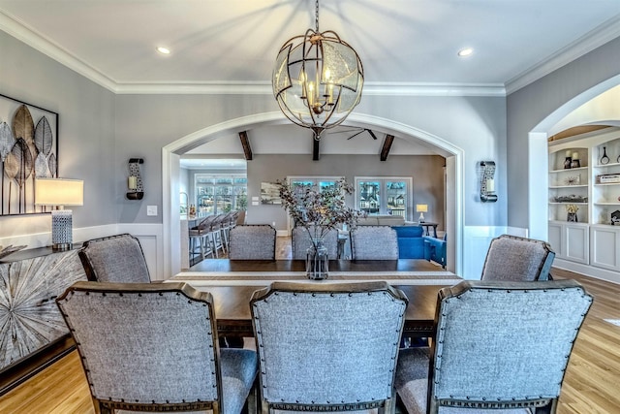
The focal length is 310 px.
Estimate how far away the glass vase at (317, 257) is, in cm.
219.9
